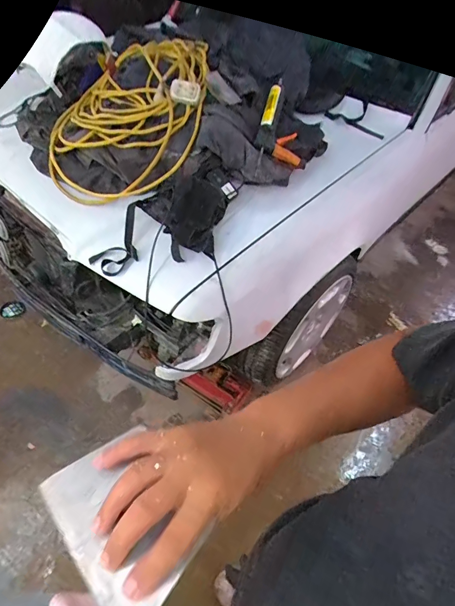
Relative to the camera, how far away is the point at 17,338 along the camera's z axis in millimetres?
1722

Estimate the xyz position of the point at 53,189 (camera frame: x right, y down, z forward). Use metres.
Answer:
(-0.510, -0.333, 1.089)

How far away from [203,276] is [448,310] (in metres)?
1.56

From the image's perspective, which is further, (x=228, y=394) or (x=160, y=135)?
(x=228, y=394)

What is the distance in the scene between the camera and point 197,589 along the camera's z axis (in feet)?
3.83

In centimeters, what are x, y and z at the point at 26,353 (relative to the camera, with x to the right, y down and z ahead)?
(-91.5, 23.1, 169.4)

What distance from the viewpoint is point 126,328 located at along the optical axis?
1.27 metres

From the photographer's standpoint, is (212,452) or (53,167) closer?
(212,452)

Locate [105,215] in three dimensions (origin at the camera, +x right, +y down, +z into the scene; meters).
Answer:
(-0.338, -0.243, 1.033)

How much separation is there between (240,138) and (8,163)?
70.4cm

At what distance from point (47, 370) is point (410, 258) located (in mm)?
1981

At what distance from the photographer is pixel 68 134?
1.09m

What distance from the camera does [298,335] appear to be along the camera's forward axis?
1.37 metres

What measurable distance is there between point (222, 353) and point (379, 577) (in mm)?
857

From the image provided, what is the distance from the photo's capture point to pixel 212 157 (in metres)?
1.06

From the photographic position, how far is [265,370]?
136.6 centimetres

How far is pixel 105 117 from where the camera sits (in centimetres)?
113.5

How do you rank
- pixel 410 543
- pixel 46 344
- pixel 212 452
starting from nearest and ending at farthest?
pixel 410 543 < pixel 212 452 < pixel 46 344

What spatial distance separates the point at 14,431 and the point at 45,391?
0.605 feet

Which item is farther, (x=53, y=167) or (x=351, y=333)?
(x=351, y=333)

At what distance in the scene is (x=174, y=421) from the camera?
1.48 m

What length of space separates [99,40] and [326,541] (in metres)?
1.57

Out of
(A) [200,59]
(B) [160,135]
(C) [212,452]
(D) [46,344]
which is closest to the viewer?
(C) [212,452]
